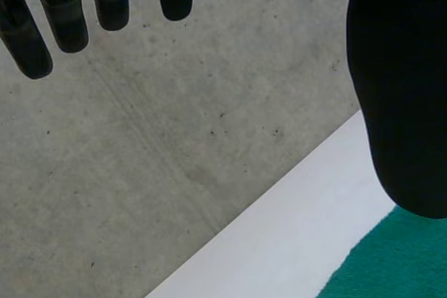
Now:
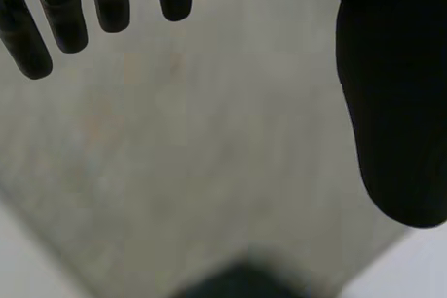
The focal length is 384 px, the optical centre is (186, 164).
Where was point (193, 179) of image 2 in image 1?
out of view
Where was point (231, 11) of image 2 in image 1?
[10, 90]
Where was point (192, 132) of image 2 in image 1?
out of view
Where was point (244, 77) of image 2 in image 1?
[17, 148]
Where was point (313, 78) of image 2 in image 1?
[79, 154]
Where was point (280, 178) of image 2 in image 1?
[43, 239]
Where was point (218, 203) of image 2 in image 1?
out of view
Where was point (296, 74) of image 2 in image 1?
[65, 149]
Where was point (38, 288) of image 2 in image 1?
out of view
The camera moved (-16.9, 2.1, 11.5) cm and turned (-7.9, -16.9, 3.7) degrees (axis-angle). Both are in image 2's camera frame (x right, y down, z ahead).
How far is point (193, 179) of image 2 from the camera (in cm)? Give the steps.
Match in image 1: out of view, so can't triangulate
Estimated depth ≈ 54.6 cm
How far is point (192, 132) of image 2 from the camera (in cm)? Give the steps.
Match in image 1: out of view, so can't triangulate
Estimated depth ≈ 54.3 cm
